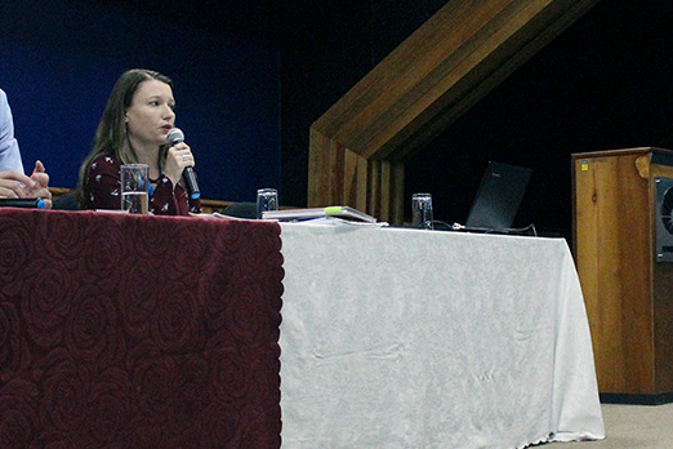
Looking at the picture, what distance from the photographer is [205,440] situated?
1.68 metres

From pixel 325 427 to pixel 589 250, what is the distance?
193 centimetres

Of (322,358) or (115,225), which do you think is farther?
(322,358)

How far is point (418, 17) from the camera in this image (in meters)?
5.27

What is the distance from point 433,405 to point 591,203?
5.27 feet

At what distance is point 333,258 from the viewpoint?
1959 millimetres

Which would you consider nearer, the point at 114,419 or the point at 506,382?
the point at 114,419

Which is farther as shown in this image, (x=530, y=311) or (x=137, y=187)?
(x=530, y=311)

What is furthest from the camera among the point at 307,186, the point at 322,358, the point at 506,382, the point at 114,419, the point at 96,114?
the point at 307,186

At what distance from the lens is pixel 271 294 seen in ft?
5.96

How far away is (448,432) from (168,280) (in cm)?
93

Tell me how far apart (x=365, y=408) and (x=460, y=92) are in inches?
133

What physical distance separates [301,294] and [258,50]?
377 centimetres

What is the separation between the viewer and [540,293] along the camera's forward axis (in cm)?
266

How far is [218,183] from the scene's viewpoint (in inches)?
206

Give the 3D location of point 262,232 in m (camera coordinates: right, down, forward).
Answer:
(-0.13, 0.02, 1.80)

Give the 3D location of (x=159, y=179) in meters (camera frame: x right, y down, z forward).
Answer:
(-0.41, -0.10, 2.34)

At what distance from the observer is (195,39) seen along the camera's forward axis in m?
5.11

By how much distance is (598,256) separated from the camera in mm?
3555

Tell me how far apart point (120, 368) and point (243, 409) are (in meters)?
0.27

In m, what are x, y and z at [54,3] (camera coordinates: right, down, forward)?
(-1.23, -0.97, 4.46)

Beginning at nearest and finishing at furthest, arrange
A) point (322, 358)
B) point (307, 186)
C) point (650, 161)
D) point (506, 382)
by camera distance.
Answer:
point (322, 358) → point (506, 382) → point (650, 161) → point (307, 186)

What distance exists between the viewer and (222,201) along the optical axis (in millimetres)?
5133
